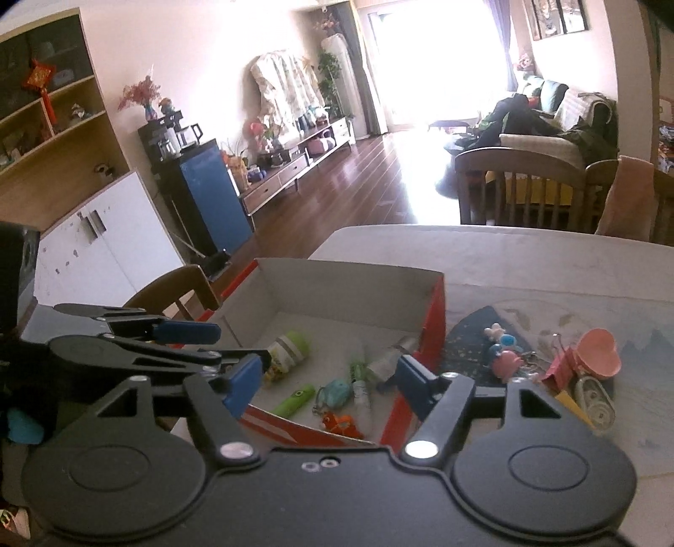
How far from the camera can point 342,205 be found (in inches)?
103.07

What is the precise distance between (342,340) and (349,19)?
484.2cm

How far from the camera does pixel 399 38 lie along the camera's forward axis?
3.345 m

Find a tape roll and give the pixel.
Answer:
(595, 404)

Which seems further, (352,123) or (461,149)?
(352,123)

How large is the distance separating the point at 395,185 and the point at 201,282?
2.332 m

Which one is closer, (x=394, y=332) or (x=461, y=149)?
(x=394, y=332)

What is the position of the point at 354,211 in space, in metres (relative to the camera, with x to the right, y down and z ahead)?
(0.191, -0.619, 2.465)

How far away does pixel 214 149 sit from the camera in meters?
2.039

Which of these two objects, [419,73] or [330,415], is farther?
[419,73]

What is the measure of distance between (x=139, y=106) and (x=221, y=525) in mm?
2582

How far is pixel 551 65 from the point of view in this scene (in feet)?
6.739

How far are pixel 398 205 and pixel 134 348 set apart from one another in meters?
2.410

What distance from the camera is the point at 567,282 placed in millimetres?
388

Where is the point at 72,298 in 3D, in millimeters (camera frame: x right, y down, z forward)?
(-1397, 53, 1277)

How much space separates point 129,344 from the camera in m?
0.147

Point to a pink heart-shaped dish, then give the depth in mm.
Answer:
[597,351], 272 mm

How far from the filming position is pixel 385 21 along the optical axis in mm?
3252

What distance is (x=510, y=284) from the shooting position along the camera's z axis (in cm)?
42.3
